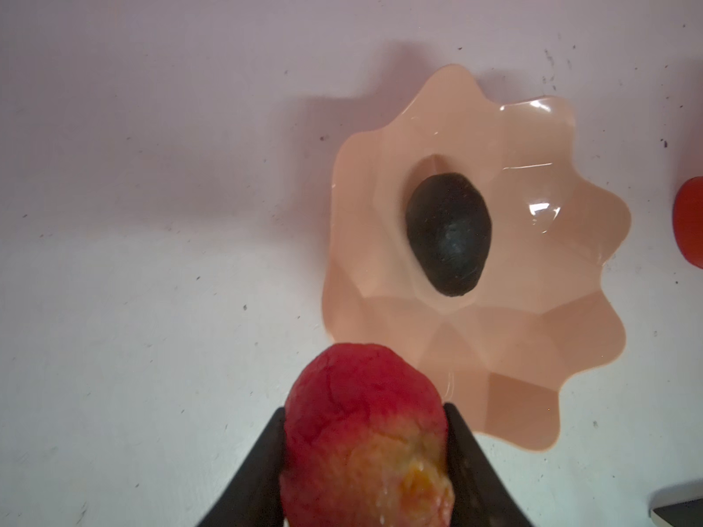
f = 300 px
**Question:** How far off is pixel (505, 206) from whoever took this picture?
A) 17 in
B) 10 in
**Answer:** B)

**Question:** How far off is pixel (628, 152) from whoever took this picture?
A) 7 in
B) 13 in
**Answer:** B)

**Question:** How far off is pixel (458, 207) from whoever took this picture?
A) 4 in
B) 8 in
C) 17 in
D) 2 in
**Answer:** B)

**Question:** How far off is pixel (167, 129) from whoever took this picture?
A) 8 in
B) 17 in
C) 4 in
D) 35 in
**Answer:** A)

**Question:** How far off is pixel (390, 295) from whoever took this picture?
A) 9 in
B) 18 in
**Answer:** A)

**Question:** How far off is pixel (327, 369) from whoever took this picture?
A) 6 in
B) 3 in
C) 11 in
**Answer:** B)

